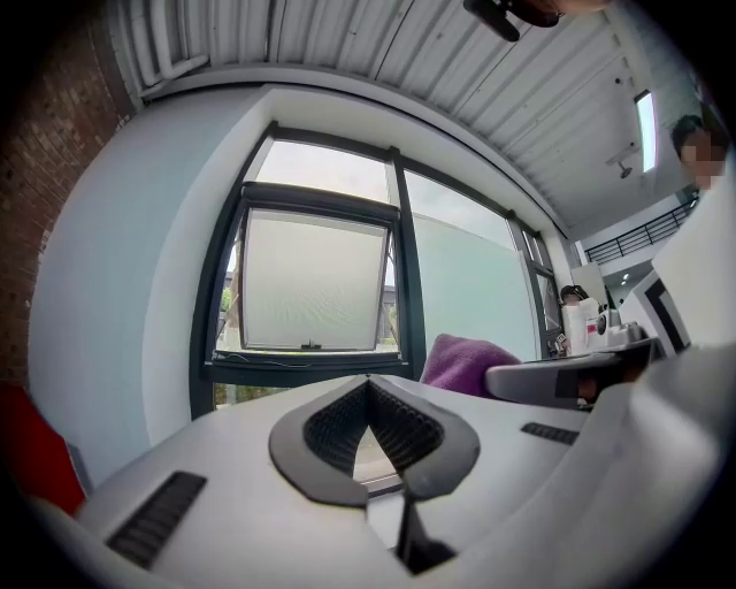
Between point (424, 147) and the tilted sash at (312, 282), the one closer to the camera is the tilted sash at (312, 282).
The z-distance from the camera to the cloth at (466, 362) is 0.132 m.
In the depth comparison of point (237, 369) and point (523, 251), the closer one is point (237, 369).
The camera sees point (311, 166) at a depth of 0.940 m.
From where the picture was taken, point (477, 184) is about 1.389 m away.
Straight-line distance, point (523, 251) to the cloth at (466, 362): 2.243 m.
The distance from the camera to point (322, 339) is 0.953 m.
